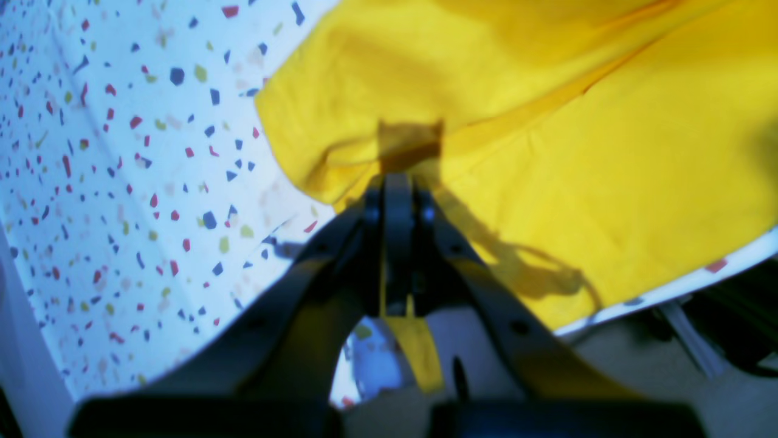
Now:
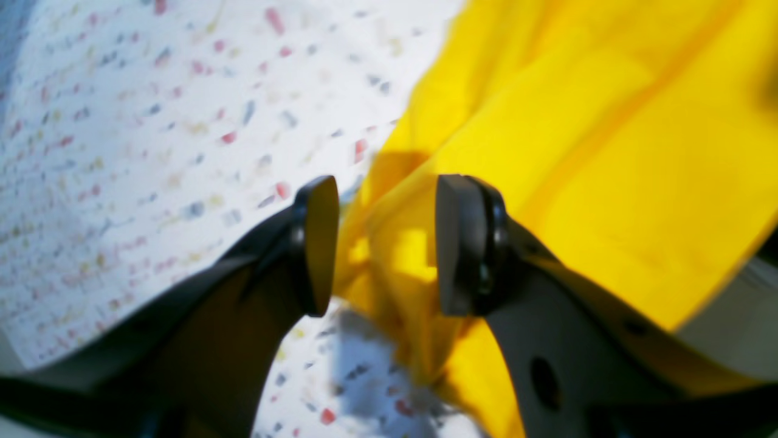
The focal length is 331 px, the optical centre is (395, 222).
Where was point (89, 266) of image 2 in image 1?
[63, 103]
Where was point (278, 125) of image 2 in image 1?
[287, 18]
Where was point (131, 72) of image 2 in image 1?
out of view
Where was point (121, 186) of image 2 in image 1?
[116, 32]
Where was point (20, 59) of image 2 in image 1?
out of view
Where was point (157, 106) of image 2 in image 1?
out of view
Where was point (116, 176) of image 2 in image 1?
[114, 20]
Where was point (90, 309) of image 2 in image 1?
[54, 147]
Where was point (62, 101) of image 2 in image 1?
out of view
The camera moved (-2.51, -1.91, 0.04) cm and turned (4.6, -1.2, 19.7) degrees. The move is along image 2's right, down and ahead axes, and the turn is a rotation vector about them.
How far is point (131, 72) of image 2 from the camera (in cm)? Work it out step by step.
Match in image 1: out of view, so can't triangulate
Depth ≈ 26.3 cm
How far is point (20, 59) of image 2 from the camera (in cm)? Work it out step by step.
Match in image 1: out of view, so can't triangulate
Depth ≈ 30.0 cm
